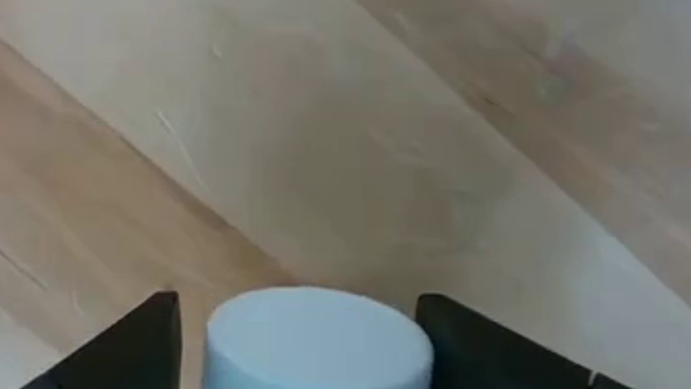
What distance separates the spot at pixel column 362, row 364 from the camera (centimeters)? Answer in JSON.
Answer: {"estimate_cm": 8.8}
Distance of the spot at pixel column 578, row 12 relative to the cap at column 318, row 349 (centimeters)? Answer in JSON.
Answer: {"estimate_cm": 7.5}
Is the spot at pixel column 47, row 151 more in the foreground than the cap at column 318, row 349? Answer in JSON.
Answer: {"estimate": false}
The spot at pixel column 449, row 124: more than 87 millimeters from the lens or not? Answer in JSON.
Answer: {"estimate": true}
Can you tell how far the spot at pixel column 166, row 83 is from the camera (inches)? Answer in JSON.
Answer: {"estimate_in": 4.4}
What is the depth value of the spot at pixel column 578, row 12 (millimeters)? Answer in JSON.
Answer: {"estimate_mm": 118}
